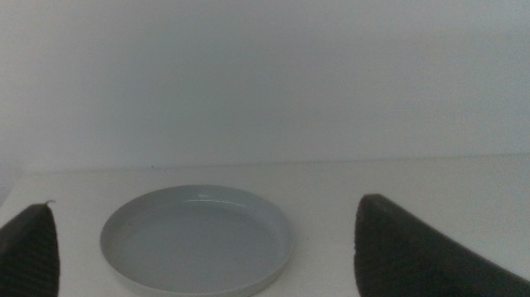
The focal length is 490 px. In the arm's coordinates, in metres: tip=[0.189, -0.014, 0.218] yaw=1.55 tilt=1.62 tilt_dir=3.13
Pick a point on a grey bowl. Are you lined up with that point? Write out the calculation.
Grey bowl: at (197, 242)
Spot straight below the gripper: below the picture
Offset right in the picture: about 0.001 m
Offset up in the picture: about 0.309 m
Picture right, in the arm's axes = (cos(yaw), sin(yaw)) = (cos(1.55), sin(1.55)) = (0.021, 1.000)
Picture up, in the arm's axes = (-sin(yaw), cos(yaw)) = (-1.000, 0.021)
Move = offset right * picture right + offset up * picture up = 0.001 * (0.021, 1.000) + 0.309 * (-1.000, 0.021) = (-0.309, 0.007) m
Target = tip + move = (0.189, -0.014) + (-0.309, 0.007) = (-0.120, -0.007) m
Length of the move = sqrt((-0.309)^2 + 0.007^2) = 0.309 m
Lined up (within 0.02 m)? 0.309 >= 0.02, so no
